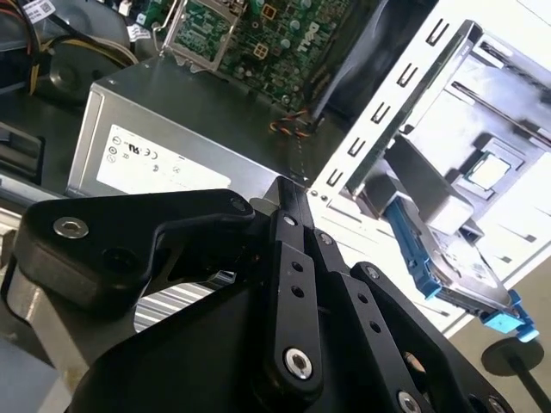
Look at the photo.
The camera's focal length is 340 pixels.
Please report how much more distance separates the camera from the surface at (324, 105) than from the surface at (376, 360). Measure in inches. Format: JSON

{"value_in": 4.9}

camera to the surface at (271, 348) distance pls
Measure in inches. Format: JSON

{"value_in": 2.5}

Which is farther away in this picture, the surface at (440, 259) or the surface at (199, 331)? Format: JSON

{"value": "surface at (440, 259)"}

I want to know how far the surface at (20, 111) is from the camera. Measure in inches. Format: JSON

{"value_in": 11.4}

Is the surface at (106, 142) less than 15 inches from the camera? Format: JSON

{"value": true}

If I drew a straight line from the surface at (106, 142) to the surface at (20, 111), how long would it be? Measure in inches. Format: JSON

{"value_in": 5.8}

How far is the surface at (324, 105) away from the surface at (376, 360)? Measure in inches. Format: JSON

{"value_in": 6.0}

